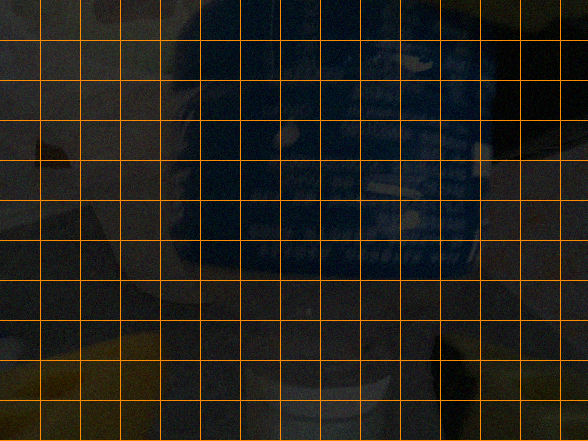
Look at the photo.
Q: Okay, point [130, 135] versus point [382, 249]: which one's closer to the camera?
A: point [382, 249]
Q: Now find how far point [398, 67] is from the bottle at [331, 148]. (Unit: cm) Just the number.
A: 2
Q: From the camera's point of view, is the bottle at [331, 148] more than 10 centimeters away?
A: No
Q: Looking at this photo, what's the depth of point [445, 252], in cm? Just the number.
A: 8
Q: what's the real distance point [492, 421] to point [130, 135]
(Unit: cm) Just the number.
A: 24
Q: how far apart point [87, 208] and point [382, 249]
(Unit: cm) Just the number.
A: 55
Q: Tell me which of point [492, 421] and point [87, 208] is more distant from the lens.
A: point [87, 208]
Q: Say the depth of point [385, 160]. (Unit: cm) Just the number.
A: 7
